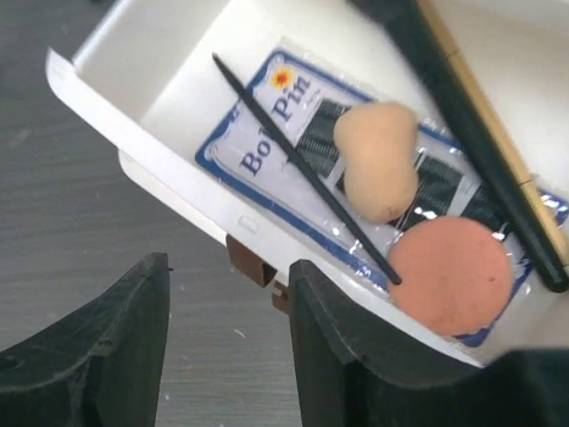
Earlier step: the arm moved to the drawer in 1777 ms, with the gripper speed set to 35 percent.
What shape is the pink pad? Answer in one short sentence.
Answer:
The pink pad is round and flat, like a disc.
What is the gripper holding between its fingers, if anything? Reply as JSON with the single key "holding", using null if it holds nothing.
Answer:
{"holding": null}
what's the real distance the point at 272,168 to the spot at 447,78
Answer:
0.096 m
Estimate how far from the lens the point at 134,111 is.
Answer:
0.289 m
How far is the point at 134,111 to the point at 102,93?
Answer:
0.030 m
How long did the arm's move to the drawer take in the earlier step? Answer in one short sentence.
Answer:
The move to the drawer took 1777 ms.
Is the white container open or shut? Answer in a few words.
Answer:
It is open.
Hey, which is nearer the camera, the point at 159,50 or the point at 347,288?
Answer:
the point at 347,288
